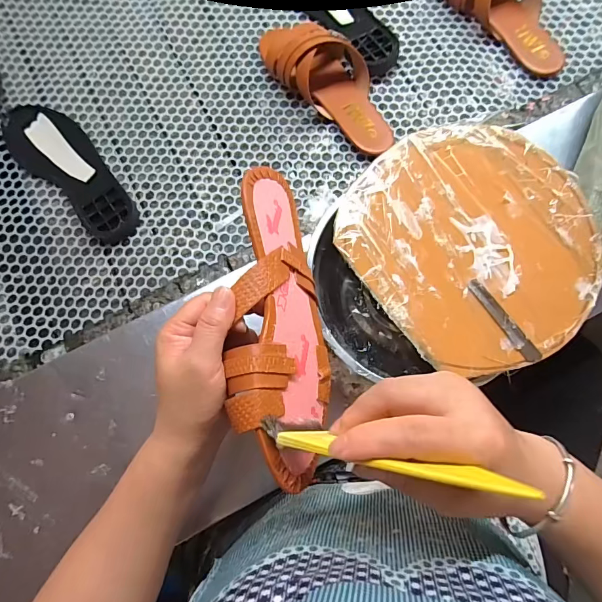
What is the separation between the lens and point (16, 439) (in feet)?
1.403

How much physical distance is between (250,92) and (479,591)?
585 millimetres

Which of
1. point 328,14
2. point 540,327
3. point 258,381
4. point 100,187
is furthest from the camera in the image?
point 328,14

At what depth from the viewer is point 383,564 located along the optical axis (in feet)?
0.762

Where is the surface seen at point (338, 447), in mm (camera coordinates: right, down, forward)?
(20, 78, 208)

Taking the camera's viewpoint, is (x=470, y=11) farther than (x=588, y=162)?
Yes

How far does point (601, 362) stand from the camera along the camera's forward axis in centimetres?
51.8

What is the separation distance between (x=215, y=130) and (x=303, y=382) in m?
0.401

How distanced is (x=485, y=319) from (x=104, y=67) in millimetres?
612

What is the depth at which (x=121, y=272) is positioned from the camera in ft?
1.586

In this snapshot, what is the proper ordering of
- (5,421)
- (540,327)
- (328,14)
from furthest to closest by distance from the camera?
1. (328,14)
2. (5,421)
3. (540,327)

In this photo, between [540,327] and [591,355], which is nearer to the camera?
[540,327]

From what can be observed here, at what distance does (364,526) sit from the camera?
0.937 ft

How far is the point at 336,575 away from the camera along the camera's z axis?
21.8 cm

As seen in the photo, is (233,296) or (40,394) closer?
(233,296)

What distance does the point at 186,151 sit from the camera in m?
0.529

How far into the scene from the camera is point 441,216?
15.28 inches

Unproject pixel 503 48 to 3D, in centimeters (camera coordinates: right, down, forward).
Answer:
(28.3, -35.3, 54.6)

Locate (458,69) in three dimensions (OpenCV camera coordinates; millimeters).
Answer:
(214, -314, 530)

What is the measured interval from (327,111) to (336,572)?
1.651 ft

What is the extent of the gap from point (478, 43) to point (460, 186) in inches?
11.83

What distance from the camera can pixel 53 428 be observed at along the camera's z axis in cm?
43.0

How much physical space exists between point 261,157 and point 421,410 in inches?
16.37
